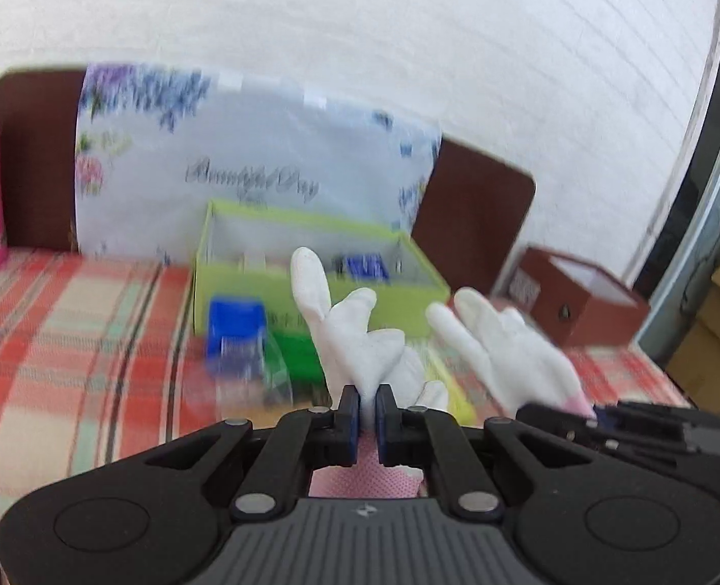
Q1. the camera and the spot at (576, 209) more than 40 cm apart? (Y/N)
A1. Y

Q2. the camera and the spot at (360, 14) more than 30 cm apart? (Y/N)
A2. Y

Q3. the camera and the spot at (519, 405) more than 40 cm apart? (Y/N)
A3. N

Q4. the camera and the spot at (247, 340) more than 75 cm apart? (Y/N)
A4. N

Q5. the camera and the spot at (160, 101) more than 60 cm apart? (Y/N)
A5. N

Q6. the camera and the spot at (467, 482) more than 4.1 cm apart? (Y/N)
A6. Y

